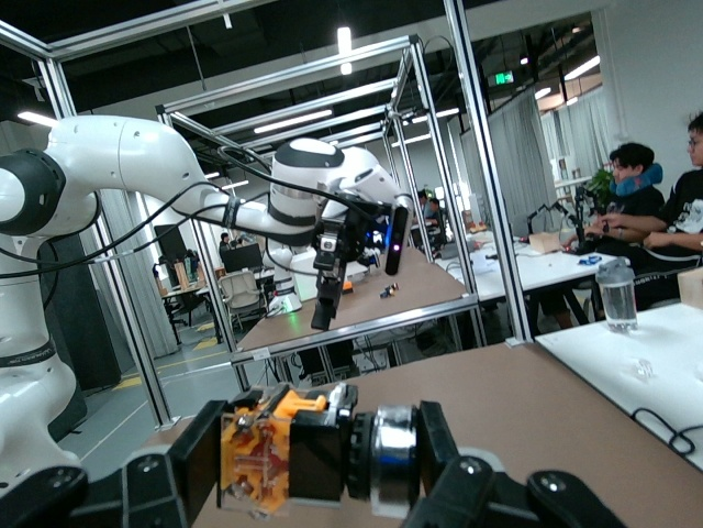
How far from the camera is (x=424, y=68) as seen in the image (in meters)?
1.807

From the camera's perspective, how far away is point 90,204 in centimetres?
60.7

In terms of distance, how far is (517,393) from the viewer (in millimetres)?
983

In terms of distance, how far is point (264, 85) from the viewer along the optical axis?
1818 millimetres

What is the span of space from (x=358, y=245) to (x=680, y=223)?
2.287 meters

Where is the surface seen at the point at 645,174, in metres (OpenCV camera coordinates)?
(1.663, -0.522, 2.405)

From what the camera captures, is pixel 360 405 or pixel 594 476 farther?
pixel 360 405

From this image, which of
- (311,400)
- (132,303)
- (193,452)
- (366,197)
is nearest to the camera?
(193,452)

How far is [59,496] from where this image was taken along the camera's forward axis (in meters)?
0.098

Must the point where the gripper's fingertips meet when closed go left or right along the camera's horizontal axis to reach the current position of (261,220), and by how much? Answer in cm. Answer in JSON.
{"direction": "left", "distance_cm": 12.0}

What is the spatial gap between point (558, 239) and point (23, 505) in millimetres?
2592

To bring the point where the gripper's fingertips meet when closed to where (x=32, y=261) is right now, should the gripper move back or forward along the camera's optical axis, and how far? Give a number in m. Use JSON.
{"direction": "forward", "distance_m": 0.408}

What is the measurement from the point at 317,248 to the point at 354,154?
137 millimetres

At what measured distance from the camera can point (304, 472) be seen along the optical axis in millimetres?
129

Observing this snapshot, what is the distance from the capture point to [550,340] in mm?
1224

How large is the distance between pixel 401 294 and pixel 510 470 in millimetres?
1573

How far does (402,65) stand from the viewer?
6.574ft

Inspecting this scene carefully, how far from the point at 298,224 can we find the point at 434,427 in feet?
1.591

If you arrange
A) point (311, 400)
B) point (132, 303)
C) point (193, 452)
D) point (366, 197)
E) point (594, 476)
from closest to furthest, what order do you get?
1. point (193, 452)
2. point (311, 400)
3. point (366, 197)
4. point (594, 476)
5. point (132, 303)

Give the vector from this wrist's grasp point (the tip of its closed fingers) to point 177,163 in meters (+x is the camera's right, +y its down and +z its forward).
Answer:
(-0.227, -0.197, 0.405)

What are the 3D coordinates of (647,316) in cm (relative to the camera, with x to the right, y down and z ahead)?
(84.1, 14.5, 120.7)

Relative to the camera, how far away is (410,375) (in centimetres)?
124.2

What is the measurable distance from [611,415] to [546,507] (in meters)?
0.876

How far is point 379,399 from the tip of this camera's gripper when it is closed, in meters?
1.025

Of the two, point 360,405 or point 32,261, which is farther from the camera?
point 360,405

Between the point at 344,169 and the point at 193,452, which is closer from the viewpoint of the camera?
the point at 193,452

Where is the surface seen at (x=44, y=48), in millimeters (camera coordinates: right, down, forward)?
(-840, -588, 1144)
